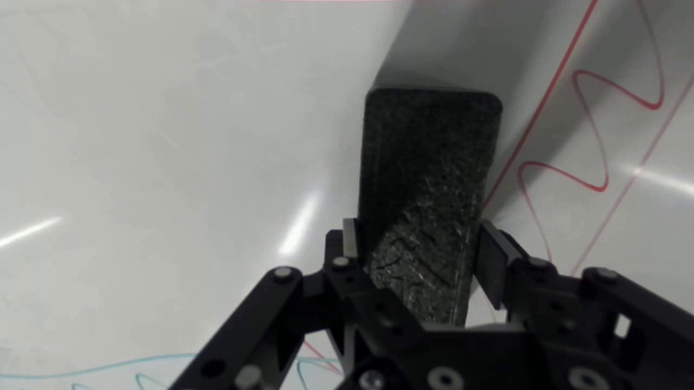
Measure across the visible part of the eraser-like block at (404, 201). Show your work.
Actual size ≈ 4.9 cm
Opposite edges: (358, 196), (480, 210)
Apparent size = √((480 - 358)² + (210 - 196)²) = 123 px
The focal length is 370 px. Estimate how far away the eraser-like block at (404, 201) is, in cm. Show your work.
Depth = focal length × actual size / apparent size = 370 × 4.9 / 123 = 14.7 cm
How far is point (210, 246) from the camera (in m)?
0.206
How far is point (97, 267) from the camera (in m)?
0.216
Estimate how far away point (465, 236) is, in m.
0.151
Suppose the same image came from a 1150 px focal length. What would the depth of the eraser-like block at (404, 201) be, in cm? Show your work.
Depth = focal length × actual size / apparent size = 1150 × 4.9 / 123 = 45.8 cm
